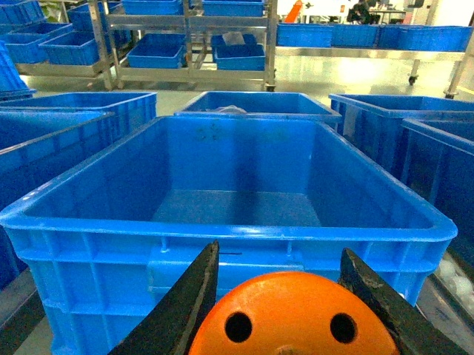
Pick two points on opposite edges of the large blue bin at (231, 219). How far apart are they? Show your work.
Actual size ≈ 31.8 cm
Opposite edges: (17, 254), (411, 190)
Size in the image = √((411 − 17)² + (254 − 190)²) = 399 px
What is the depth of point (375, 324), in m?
0.065
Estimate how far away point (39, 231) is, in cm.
19.7
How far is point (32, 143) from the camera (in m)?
0.387
